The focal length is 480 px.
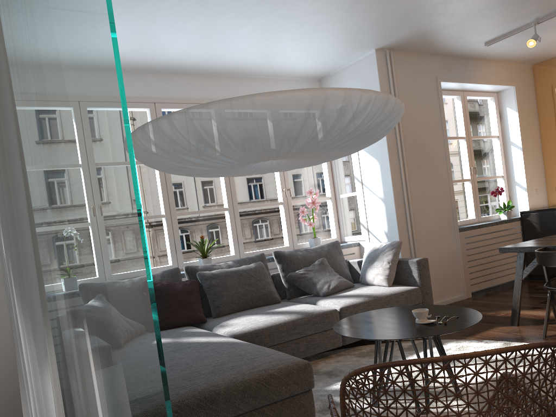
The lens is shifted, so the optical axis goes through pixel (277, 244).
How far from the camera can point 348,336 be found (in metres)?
2.62

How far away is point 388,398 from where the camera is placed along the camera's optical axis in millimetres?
2869

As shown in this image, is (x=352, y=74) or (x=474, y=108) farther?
(x=474, y=108)

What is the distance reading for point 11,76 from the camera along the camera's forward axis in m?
2.15

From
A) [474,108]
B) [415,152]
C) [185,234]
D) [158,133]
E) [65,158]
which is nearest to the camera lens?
[65,158]

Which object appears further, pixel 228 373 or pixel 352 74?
pixel 352 74

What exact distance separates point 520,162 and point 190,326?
4.86 metres

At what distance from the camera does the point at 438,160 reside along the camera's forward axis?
5.38 m

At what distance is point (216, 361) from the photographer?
2.59 m

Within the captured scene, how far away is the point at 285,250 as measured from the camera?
17.7ft

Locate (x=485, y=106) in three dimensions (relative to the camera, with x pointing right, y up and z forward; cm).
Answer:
(2142, 1432, 4965)

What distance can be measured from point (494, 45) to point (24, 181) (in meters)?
5.32

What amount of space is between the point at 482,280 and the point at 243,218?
161 feet

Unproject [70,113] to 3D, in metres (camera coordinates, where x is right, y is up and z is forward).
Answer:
(-0.48, 0.30, 1.11)

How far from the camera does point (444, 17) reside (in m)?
4.34

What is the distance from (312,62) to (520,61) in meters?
2.97

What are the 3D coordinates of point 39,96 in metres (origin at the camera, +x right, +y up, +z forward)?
(-0.74, 0.46, 1.50)

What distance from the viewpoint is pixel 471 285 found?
5604 millimetres

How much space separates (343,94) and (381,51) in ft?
11.3

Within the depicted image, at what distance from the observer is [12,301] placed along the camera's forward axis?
163 centimetres

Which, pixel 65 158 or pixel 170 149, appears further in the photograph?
pixel 170 149

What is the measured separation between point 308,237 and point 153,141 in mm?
52038

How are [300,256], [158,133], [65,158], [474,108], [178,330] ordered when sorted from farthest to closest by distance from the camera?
[474,108] → [300,256] → [178,330] → [158,133] → [65,158]
